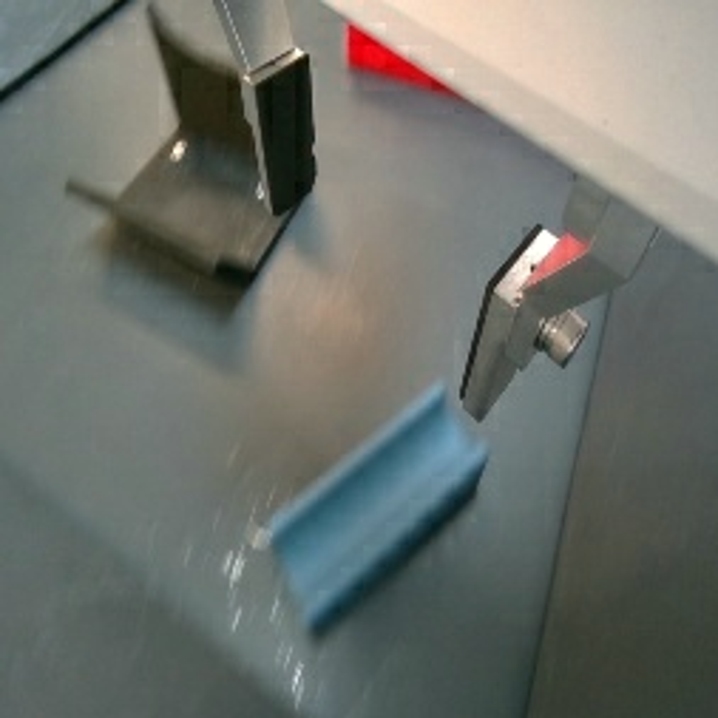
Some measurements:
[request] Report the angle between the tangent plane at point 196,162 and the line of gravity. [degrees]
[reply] 89
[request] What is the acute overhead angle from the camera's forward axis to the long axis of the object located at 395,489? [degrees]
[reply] 57
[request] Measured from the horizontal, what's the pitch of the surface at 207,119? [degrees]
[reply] 88
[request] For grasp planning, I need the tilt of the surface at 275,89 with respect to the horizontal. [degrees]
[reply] 78
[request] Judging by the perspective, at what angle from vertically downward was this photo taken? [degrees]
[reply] 35
